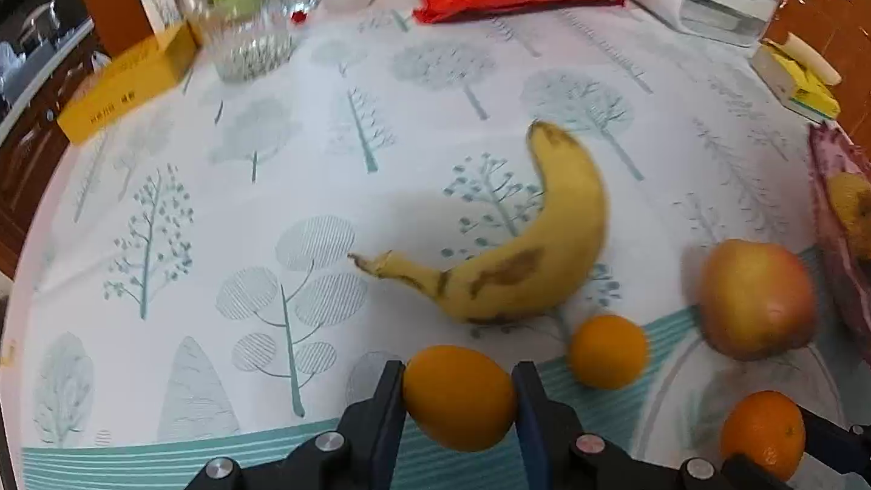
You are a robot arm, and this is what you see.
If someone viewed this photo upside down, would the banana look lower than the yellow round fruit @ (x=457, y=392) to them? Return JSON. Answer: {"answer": "yes"}
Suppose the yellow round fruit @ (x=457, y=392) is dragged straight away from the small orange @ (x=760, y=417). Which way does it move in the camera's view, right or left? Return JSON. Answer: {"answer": "left"}
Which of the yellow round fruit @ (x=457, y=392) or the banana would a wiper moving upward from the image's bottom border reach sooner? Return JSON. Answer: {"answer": "the yellow round fruit"}
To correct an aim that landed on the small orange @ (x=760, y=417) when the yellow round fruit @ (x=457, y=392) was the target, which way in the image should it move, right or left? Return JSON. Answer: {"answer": "left"}
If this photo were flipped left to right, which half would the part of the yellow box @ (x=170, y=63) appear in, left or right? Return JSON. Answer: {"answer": "right"}
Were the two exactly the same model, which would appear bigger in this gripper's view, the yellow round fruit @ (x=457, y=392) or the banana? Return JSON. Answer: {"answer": "the yellow round fruit"}
